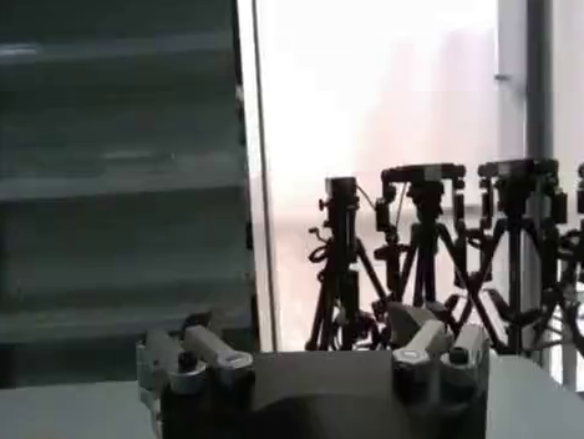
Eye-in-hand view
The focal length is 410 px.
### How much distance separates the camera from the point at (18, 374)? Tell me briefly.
Its depth is about 142 centimeters.

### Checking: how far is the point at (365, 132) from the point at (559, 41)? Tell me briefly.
Just about 84 centimeters.

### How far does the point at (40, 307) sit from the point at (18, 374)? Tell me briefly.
Somewhere around 37 centimeters.

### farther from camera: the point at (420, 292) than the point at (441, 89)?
no

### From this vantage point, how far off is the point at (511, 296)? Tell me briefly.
123 centimeters, roughly.

